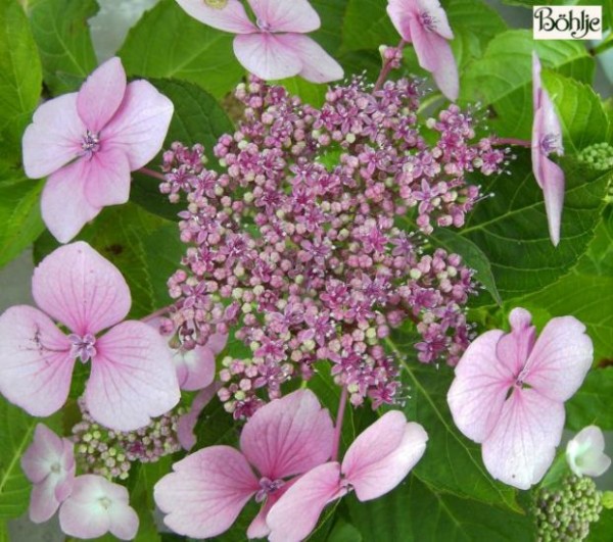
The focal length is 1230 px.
**Question:** Length of the straight line joining the pink petal at (479, 388) and the cluster of fertile buds at (326, 237)?
**Answer:** Around 4.7cm, point to point.

**Question:** Between the green flower bud cluster at (123, 444) and the cluster of fertile buds at (326, 237), what's closest to the camera?
**Answer:** I'd say the cluster of fertile buds.

**Question:** What's the z-distance of the green leaf at (444, 437) from the camera?
**Answer:** Looks like 28.7cm.

**Question:** Estimate how far from the lens the pink petal at (479, 388) is.
**Answer:** 26.2cm or so.

**Question:** Depth of the flower stem at (339, 424) from the viewer?
**Answer:** Estimated at 27.4cm.

**Question:** Tell me the distance between the camera and the pink sterile floret at (543, 151).
**Answer:** The pink sterile floret at (543, 151) sits about 28.3cm away.

**Question:** Between the point at (257, 304) and the point at (473, 222), which is further from where the shot was taken?
**Answer:** the point at (473, 222)

